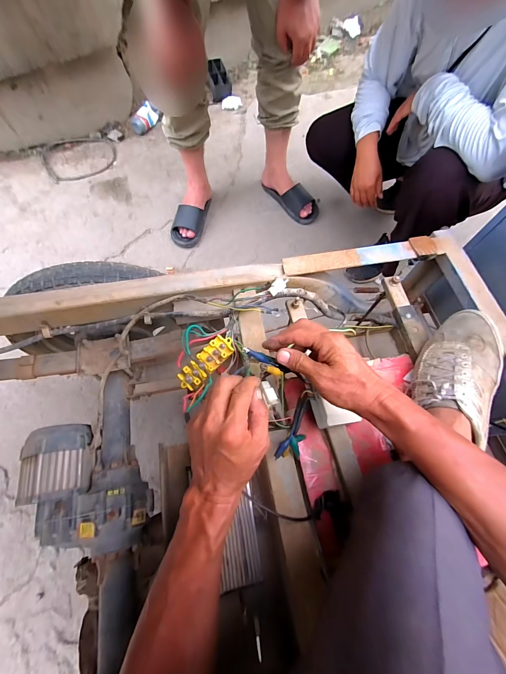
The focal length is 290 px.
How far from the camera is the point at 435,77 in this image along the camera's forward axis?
2.035ft

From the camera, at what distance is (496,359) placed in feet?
1.355

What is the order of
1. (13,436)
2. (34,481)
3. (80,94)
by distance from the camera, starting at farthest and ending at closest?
(80,94) > (13,436) > (34,481)

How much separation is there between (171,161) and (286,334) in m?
1.185

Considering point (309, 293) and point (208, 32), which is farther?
point (208, 32)

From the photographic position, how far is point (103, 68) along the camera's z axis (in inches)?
42.78

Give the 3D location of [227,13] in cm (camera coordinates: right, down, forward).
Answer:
(-10.5, -134.8, 119.8)

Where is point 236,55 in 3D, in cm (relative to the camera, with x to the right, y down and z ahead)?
(-7.6, -132.1, 135.0)

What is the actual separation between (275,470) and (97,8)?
143.0cm

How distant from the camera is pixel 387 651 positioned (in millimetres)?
158

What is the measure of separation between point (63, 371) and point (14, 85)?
1147mm

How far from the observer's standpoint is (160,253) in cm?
105.7

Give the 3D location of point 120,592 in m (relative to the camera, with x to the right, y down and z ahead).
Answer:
(-0.235, 0.454, 0.510)

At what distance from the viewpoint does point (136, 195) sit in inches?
45.45

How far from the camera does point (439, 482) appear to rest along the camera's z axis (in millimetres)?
268

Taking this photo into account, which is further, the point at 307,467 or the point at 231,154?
the point at 231,154

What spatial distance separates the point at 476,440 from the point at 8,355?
861 millimetres

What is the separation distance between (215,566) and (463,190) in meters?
0.798

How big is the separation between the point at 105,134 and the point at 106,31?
35.5 cm

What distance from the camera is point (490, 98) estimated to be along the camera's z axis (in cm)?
57.4

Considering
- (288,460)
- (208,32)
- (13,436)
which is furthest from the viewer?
(208,32)

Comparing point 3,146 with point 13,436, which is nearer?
point 13,436

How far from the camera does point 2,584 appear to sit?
29.00 inches
